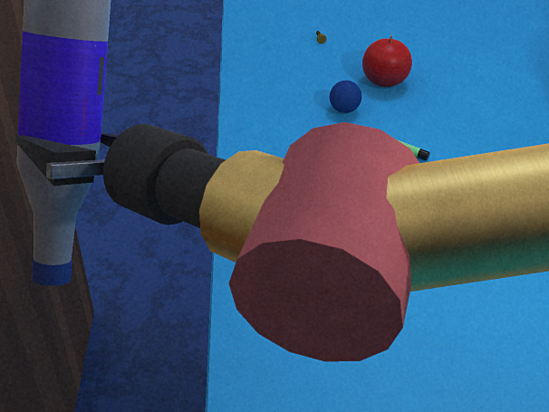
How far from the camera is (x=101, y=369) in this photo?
167.6 cm

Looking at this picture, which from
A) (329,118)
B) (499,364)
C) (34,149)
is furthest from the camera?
(329,118)

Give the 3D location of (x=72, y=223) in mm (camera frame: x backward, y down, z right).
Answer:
(-547, 13, -157)

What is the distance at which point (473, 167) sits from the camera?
13.74 inches

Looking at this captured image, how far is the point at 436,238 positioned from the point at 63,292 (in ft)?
4.210

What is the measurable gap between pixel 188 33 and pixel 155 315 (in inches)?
57.57

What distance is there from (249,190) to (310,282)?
0.069m

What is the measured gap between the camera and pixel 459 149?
2.923 ft

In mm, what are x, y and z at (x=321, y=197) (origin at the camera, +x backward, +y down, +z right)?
(-331, -4, 22)

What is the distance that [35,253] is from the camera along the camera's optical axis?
0.547 meters

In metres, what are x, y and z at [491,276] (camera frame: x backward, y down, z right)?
(-0.354, 0.035, 0.109)

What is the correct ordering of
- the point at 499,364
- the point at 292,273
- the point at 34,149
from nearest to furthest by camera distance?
the point at 292,273 < the point at 34,149 < the point at 499,364

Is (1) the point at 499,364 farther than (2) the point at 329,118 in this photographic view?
No

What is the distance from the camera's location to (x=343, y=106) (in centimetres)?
91.9

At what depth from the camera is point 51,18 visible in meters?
0.483

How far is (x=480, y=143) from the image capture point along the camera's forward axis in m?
0.902

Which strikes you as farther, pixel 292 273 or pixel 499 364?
pixel 499 364

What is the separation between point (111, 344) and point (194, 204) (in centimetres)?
141.1

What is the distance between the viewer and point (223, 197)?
1.243ft

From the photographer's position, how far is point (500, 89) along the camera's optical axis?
0.998m

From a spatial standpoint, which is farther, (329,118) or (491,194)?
(329,118)

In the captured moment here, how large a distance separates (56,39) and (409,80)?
2.063ft

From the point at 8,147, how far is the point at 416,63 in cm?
65.9
